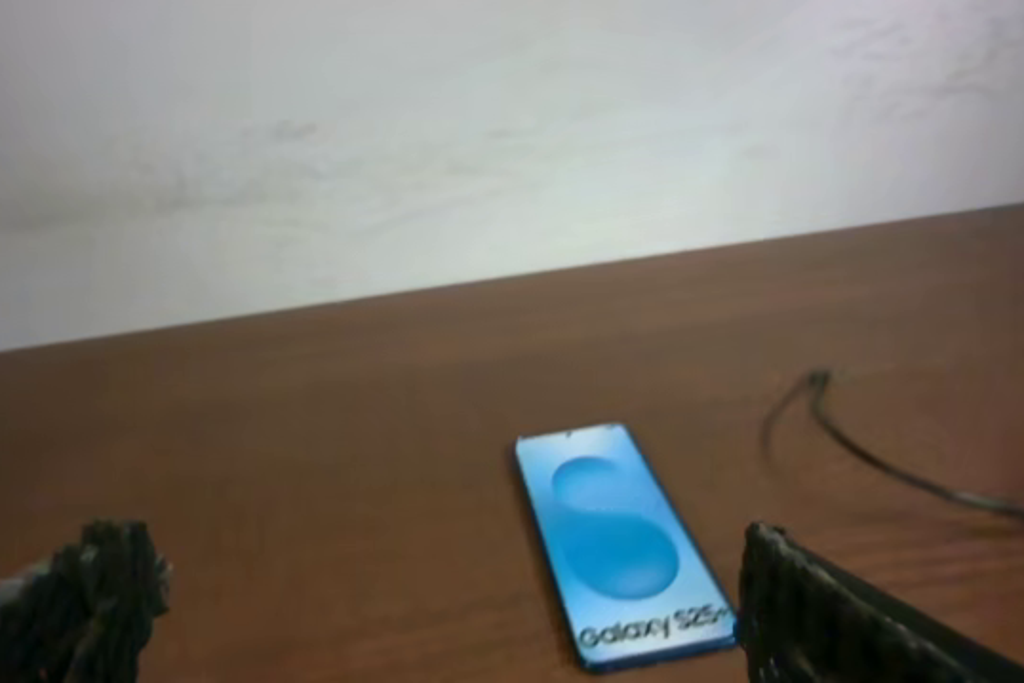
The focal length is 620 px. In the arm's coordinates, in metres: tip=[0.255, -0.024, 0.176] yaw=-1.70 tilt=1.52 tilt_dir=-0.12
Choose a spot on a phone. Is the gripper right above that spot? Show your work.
Phone: at (642, 596)
Where the gripper would land: below the picture
Error right in the picture ≈ 0.068 m
Error up in the picture ≈ 0.135 m
Picture right, in the arm's axes = (cos(yaw), sin(yaw)) = (cos(-1.70), sin(-1.70)) = (-0.129, -0.992)
Picture up, in the arm's axes = (-sin(yaw), cos(yaw)) = (0.992, -0.129)
Move = error right × picture right + error up × picture up = 0.068 × (-0.129, -0.992) + 0.135 × (0.992, -0.129) = (0.125, -0.085) m
Target = tip + move = (0.255, -0.024) + (0.125, -0.085) = (0.380, -0.109) m
Length of the move = √(0.125² + (-0.085)²) = 0.151 m
Lined up (within 0.02 m)? 0.151 ≥ 0.02, so no
